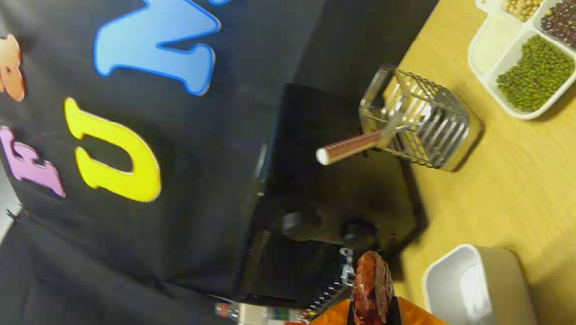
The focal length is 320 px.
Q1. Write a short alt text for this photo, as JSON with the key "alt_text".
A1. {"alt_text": "A tilted view of a light wooden table with a wire basket, a white divided tray and a black appliance, in front of a black backdrop with colorful letters."}

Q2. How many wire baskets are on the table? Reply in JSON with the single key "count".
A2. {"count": 1}

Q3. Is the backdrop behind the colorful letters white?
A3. No, the backdrop behind the letters is black.

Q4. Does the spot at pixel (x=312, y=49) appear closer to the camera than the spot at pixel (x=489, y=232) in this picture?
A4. no

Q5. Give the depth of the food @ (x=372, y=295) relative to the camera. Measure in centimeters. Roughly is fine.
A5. ~11 centimeters

